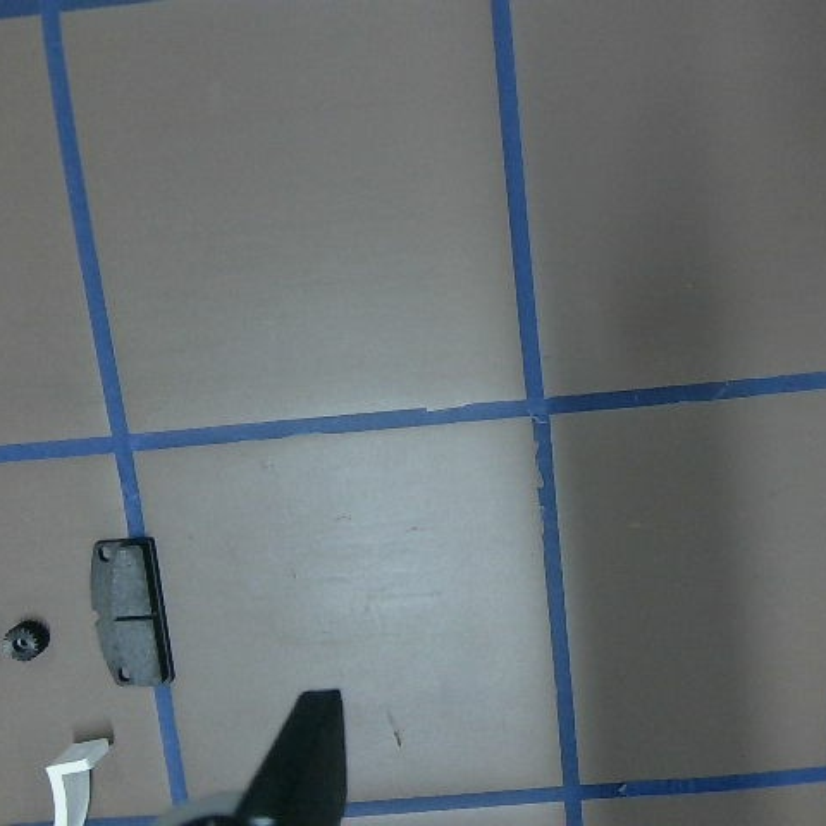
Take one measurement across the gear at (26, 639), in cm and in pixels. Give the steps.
Physical size: about 2.7 cm
Opposite edges: (9, 656), (42, 624)
Apparent size = sqrt((42 - 9)^2 + (656 - 624)^2) = 46 px
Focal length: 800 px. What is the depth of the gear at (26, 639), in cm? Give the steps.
Distance = focal length * physical size / apparent size = 800 * 2.7 / 46 = 47.0 cm
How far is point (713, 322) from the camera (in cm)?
44.2
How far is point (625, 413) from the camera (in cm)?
45.1
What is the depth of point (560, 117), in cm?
42.6
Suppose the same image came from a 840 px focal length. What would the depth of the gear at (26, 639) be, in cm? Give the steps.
Distance = focal length * physical size / apparent size = 840 * 2.7 / 46 = 49.3 cm
